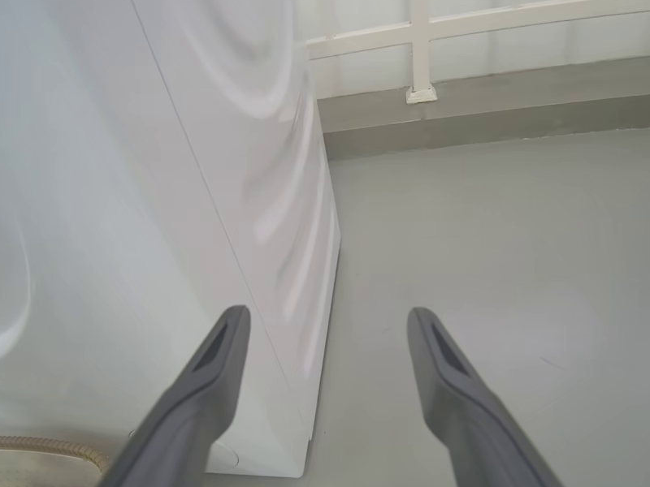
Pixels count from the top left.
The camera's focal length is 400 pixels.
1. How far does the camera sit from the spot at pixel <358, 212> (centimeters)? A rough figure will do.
80 cm
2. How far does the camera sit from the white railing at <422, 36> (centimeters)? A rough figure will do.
96 cm
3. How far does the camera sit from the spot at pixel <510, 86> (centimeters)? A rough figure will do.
100 cm
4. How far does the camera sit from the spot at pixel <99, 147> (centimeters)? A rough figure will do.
18 cm
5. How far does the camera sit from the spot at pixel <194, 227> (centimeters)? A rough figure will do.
22 cm
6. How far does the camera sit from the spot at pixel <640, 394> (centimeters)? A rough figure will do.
42 cm
